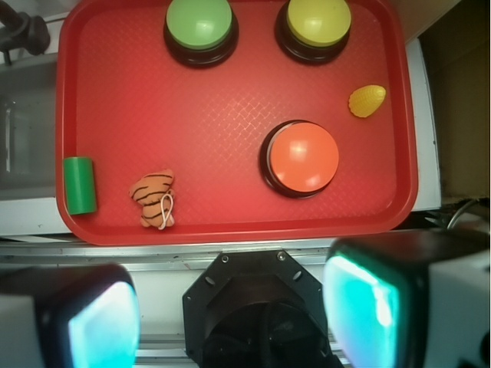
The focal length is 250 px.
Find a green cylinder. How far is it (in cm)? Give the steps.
Location: (80, 185)
Edges: (77, 157), (82, 214)
Span in pixels = √((82 − 77)² + (214 − 157)²) = 57 px
Physical span ≈ 6.1 cm
Distance = focal length × physical span / span in pixels = 250 × 6.1 / 57 = 26.8 cm
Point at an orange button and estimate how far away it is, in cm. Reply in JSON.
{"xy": [304, 157], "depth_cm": 25.2}
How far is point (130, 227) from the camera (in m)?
0.280
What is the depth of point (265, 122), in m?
0.284
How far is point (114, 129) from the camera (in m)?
0.284
